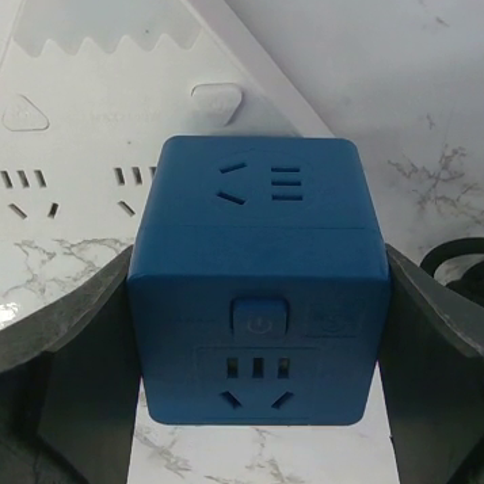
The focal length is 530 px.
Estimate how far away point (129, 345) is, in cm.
12.1
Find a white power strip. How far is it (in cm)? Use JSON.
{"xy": [128, 54], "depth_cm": 16.3}
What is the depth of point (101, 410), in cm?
10.0
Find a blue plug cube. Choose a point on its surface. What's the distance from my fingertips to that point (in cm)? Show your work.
Where the fingertips would meet: pixel (261, 258), depth ≈ 14.9 cm
Blue plug cube: pixel (258, 284), depth ≈ 11.6 cm
Ahead = object depth − fingertip depth = 11.6 − 14.9 = -3.3 cm
Right of the fingertips ≈ 0.0 cm
Down from the fingertips ≈ 0.1 cm
Total distance = √(ahead² + right² + down²) = √((-3.3)² + 0.0² + 0.1²) = 3.3 cm
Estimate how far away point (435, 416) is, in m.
0.090
